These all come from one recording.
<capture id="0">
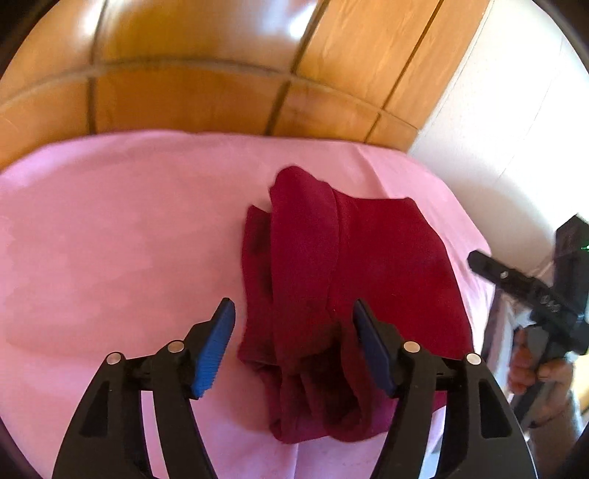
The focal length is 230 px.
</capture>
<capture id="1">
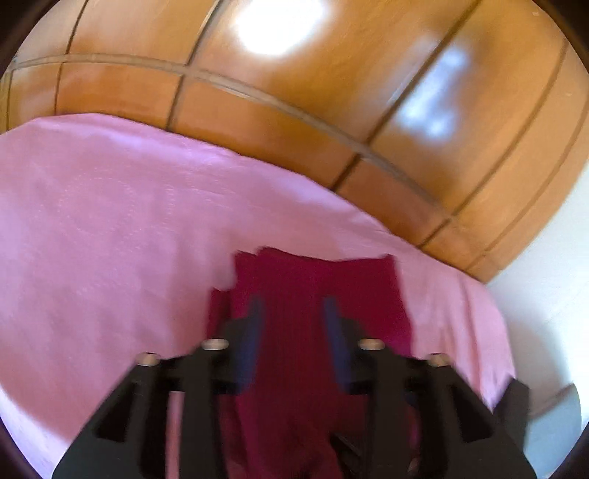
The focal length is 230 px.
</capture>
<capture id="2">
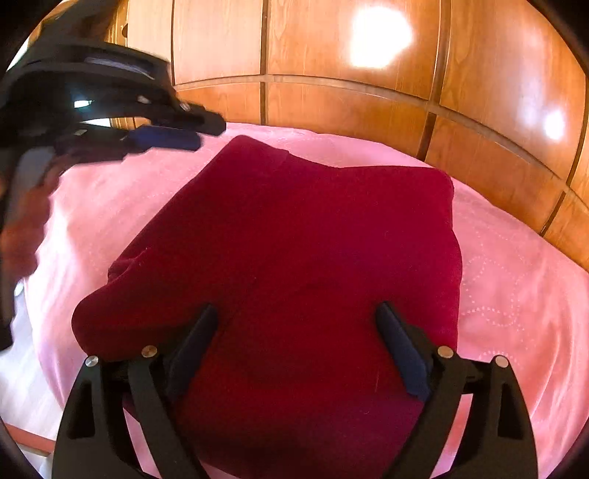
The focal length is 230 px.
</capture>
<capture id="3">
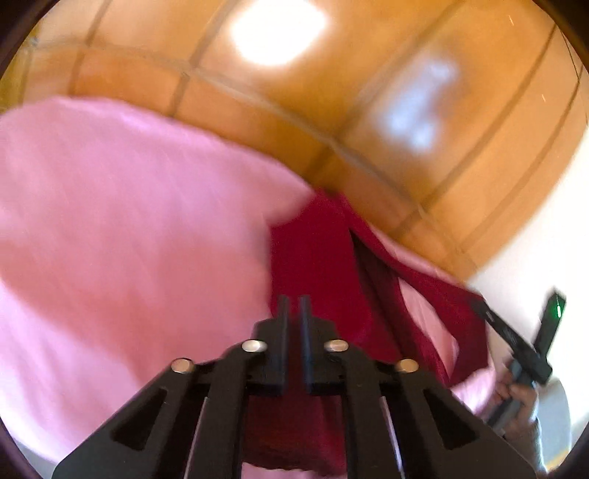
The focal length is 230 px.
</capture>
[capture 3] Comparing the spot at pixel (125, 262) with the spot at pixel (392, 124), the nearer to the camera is the spot at pixel (125, 262).
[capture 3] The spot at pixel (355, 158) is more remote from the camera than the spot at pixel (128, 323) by 17.2 in.
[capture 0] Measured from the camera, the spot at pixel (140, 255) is 6.6 in away.
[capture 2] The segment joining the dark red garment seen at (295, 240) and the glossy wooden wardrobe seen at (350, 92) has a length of 16.5 in.
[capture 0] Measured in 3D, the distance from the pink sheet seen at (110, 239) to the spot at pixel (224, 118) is 13.5 in.
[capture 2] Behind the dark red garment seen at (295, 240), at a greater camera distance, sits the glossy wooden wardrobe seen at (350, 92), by 9.5 in.
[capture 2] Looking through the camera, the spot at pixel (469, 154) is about 12.6 in away.
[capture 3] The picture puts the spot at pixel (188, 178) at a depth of 14.1 in.
